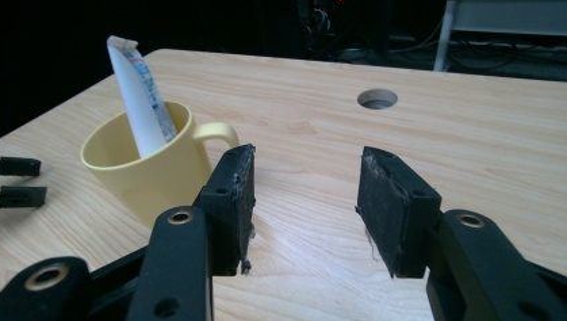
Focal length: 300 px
Check which of the mug @ (149, 165) and pixel (375, 25) is farther from the camera.
Pixel (375, 25)

Work out how far pixel (341, 239) is from the mug @ (149, 165). No need to be exact.
Around 16 centimeters

Please verify whether the lens is less than 10 centimeters from the tube @ (141, 95). True or false?
False

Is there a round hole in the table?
Yes, there is a round hole near the back of the table.

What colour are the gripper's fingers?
The gripper's fingers are black.

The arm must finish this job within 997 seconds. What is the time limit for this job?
997 seconds

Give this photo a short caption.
Gripper beside a mug on a wooden table

